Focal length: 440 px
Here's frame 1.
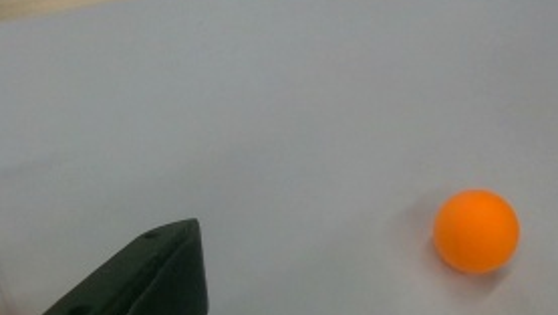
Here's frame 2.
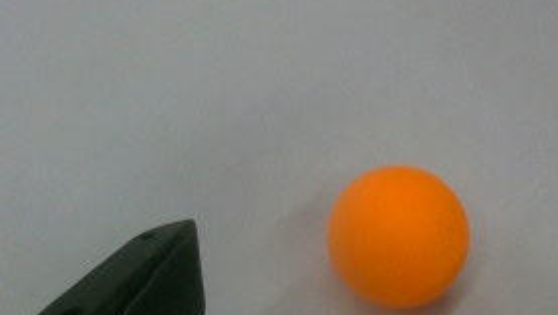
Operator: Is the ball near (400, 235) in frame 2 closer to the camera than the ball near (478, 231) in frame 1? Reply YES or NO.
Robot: YES
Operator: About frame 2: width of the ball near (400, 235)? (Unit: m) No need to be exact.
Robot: 0.04
